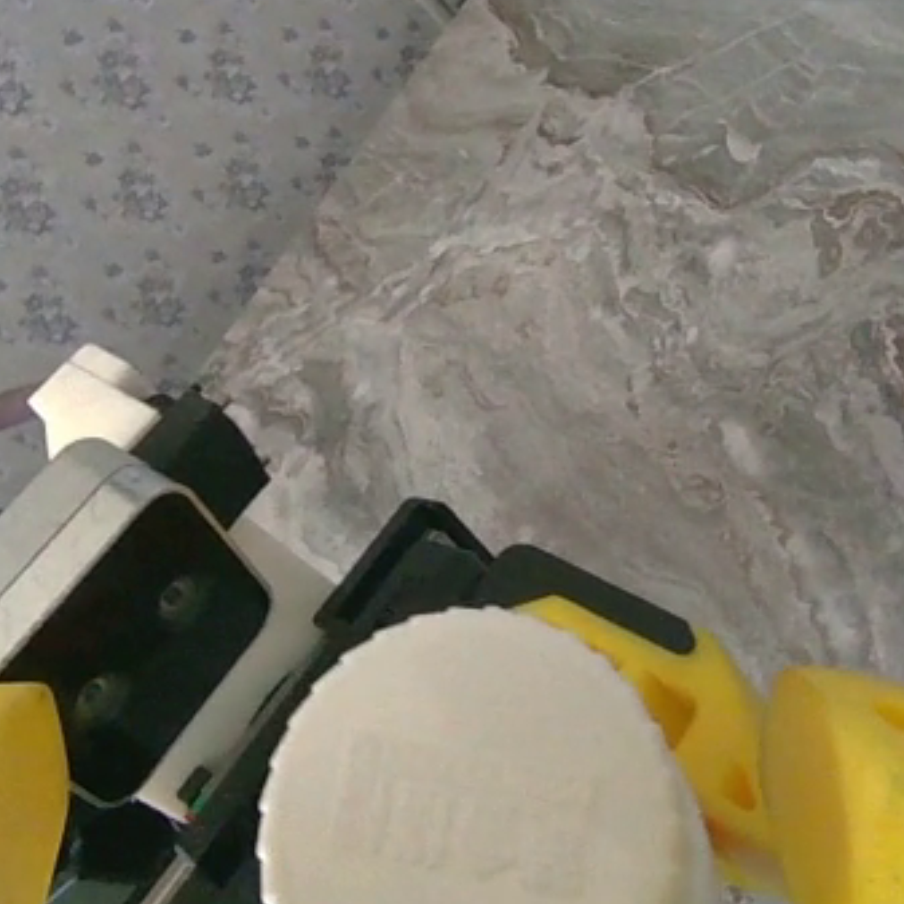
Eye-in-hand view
Point to the white cap, then give the depth in inches. Return JSON.

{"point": [484, 798], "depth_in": 2.9}

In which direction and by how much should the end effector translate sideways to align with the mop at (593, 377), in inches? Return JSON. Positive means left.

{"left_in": null}

